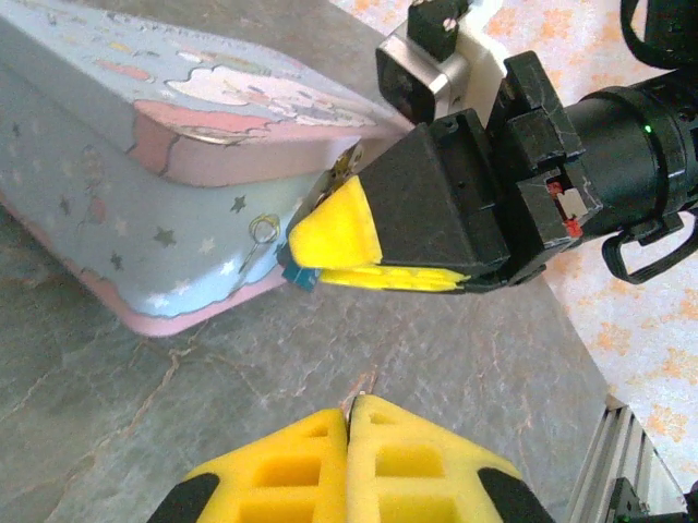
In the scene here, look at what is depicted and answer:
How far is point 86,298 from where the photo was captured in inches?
7.54

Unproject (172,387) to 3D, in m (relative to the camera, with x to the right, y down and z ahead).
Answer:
(-0.080, 0.058, 0.199)

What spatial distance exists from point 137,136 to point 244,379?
148 millimetres

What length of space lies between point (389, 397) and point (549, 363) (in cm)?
32.9

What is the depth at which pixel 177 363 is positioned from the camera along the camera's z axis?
0.676 ft

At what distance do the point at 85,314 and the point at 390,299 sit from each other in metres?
0.231

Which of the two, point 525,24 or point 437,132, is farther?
point 525,24

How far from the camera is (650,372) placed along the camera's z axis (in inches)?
26.22

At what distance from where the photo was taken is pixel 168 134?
11.0 cm

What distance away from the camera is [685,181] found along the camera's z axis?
156 mm

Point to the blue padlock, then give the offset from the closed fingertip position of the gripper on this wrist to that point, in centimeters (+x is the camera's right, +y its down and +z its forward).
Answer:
[298, 279], offset (-2.0, -2.8, 8.0)

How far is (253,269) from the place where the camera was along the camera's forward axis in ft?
0.557

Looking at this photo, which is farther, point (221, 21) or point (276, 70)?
point (221, 21)

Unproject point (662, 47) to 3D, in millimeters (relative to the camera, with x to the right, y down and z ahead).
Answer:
(118, -80, 157)

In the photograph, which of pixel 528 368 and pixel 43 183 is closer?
pixel 43 183

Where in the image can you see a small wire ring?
[262, 231]

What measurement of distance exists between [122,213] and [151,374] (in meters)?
0.094

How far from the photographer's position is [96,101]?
0.119 metres

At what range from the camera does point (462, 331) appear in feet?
1.382
